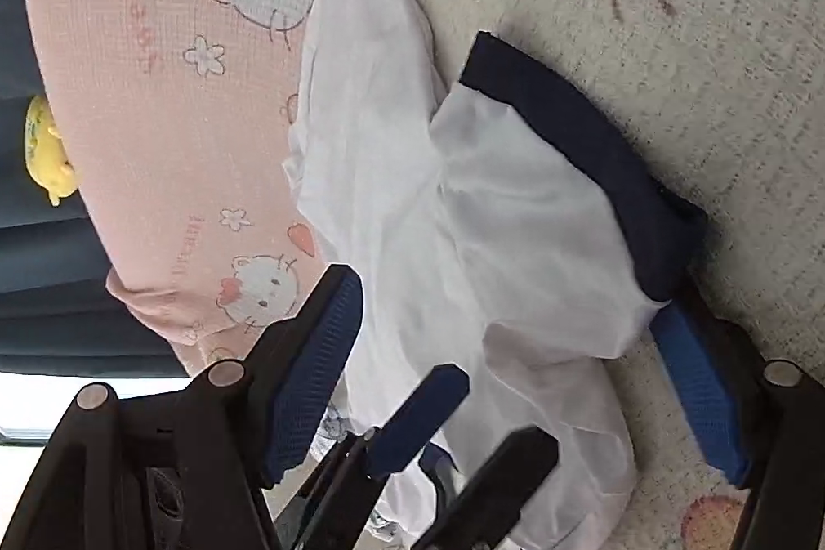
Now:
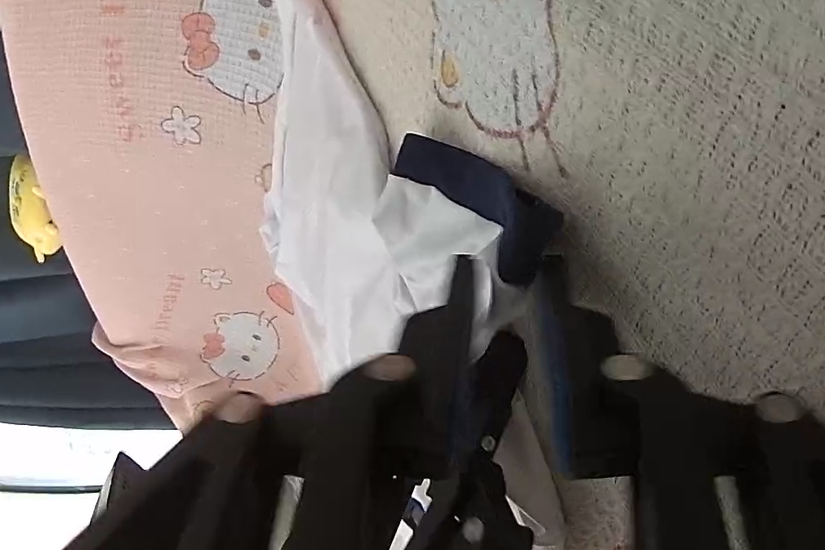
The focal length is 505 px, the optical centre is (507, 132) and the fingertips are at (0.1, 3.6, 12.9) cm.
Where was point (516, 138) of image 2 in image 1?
out of view
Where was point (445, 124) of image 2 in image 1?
out of view
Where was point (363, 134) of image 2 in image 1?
[407, 30]
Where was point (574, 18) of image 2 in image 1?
out of view
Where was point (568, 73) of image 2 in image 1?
out of view
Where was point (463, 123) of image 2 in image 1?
out of view
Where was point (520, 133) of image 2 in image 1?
out of view
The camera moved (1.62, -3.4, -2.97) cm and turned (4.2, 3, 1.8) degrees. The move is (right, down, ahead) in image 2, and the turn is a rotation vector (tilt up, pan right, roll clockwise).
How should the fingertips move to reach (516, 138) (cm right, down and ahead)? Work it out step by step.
Match in image 1: out of view, so can't triangulate
Depth by eye ~ 16.9 cm
Right of the camera = (x - centre x) * depth / focal length = (516 - 507) * 16.9 / 505 = 0.3 cm
Down from the camera = (y - centre y) * depth / focal length = (138 - 132) * 16.9 / 505 = 0.2 cm
Offset = (right, down, depth) - fingertips = (0.3, 0.2, 16.9) - (0.1, 3.6, 12.9) = (0.2, -3.4, 4.0) cm
If I closed now, would that point be between the fingertips? no
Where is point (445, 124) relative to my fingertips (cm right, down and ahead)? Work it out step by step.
Match in image 1: out of view, so can't triangulate
Depth by eye ~ 21.2 cm
Right of the camera = (x - centre x) * depth / focal length = (445 - 507) * 21.2 / 505 = -2.6 cm
Down from the camera = (y - centre y) * depth / focal length = (124 - 132) * 21.2 / 505 = -0.3 cm
Offset = (right, down, depth) - fingertips = (-2.6, -0.3, 21.2) - (0.1, 3.6, 12.9) = (-2.7, -3.9, 8.3) cm
If I closed now, would that point be between the fingertips? no
